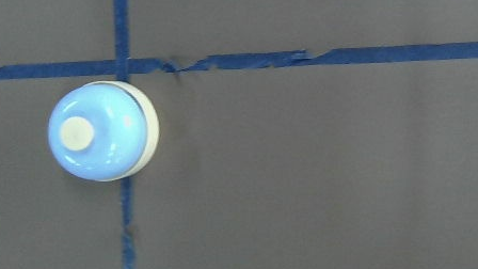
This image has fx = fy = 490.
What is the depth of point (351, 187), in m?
0.307
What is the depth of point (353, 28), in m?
0.309
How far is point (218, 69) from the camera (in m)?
0.320
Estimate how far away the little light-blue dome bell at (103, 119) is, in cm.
30.2
